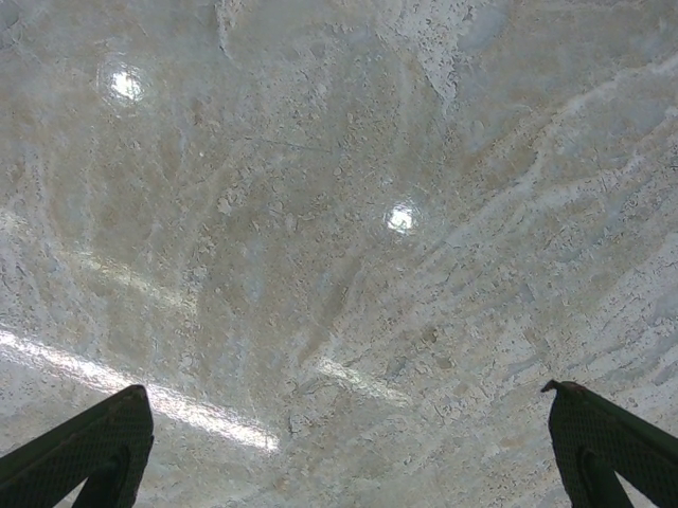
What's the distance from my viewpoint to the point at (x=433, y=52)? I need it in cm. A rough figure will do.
15 cm from the camera.
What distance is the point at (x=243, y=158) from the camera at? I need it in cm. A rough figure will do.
15 cm.
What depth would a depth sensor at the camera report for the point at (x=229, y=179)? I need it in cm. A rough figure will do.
Close to 15 cm.
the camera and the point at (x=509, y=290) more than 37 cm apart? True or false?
False.
